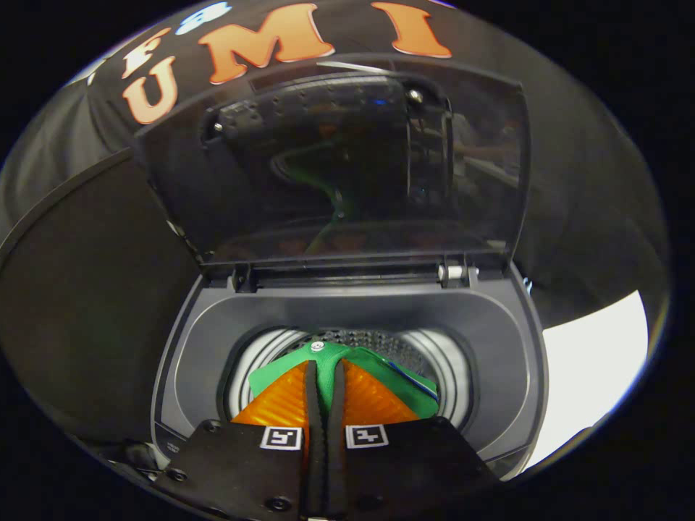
camera-to-point at <165, 260> distance - 23.9 cm
range to the top-loading washing machine at <493, 340> - 18.3 cm
the point at <394, 417> distance to camera - 7.7 cm
viewer distance to the point at <194, 362> - 18.8 cm
measured depth of the point at <344, 226> - 23.9 cm
